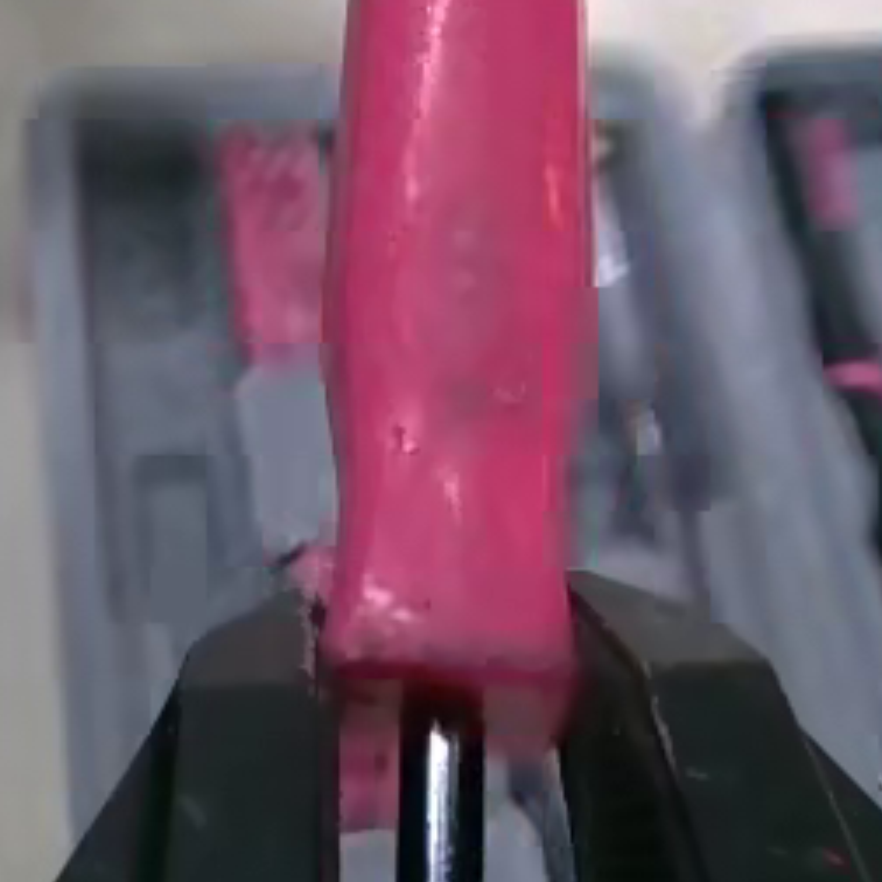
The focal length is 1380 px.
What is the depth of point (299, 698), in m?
0.078
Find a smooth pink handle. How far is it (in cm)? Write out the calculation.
Position in the image: (463, 159)
Edge pixels: (329, 257), (588, 269)
Apparent span = √((588 − 329)² + (269 − 257)²) = 259 px
Actual span ≈ 1.9 cm
Distance from the camera = focal length × actual span / apparent span = 1380 × 1.9 / 259 = 10.1 cm
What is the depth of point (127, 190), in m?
0.244
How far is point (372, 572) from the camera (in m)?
0.091
